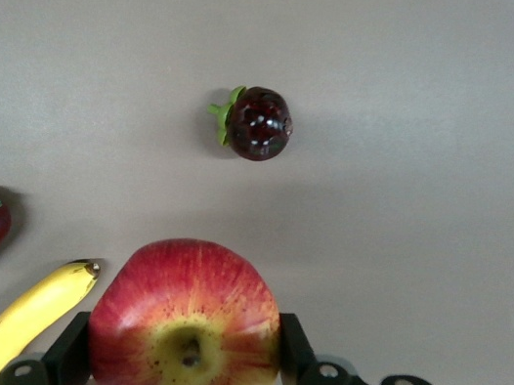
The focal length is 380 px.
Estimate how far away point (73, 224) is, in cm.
35.1
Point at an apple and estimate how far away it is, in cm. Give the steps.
Position in the image: (184, 322)
Endpoints: (89, 332), (278, 332)
Apparent size = 278 - 89 = 189 px
Actual size ≈ 6.7 cm
Depth = focal length · actual size / apparent size = 380 · 6.7 / 189 = 13.5 cm
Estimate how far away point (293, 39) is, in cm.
34.5
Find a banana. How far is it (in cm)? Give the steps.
Position in the image: (61, 291)
Endpoints: (13, 301), (40, 332)
Apparent size = √((40 - 13)² + (332 - 301)²) = 41 px
Actual size ≈ 3.6 cm
Depth = focal length · actual size / apparent size = 380 · 3.6 / 41 = 33.4 cm
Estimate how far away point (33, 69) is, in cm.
32.2
